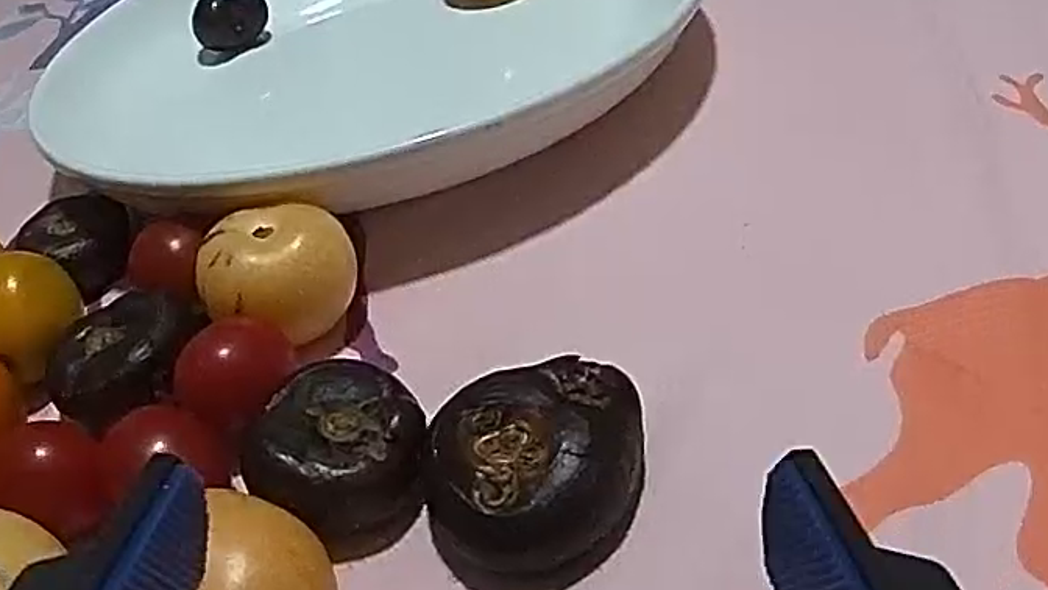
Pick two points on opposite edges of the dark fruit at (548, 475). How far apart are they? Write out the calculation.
Physical size: about 4.1 cm
Edge pixels: (428, 500), (642, 457)
Size in pixels = sqrt((642 - 428)^2 + (500 - 457)^2) = 218 px
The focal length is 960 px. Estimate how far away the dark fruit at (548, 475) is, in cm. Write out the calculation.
Depth = focal length * physical size / size in pixels = 960 * 4.1 / 218 = 18.1 cm
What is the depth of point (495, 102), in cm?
31.6
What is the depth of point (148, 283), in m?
0.252
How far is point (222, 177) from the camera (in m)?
0.247
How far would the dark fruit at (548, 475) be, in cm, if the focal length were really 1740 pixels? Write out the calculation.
Depth = focal length * physical size / size in pixels = 1740 * 4.1 / 218 = 32.7 cm
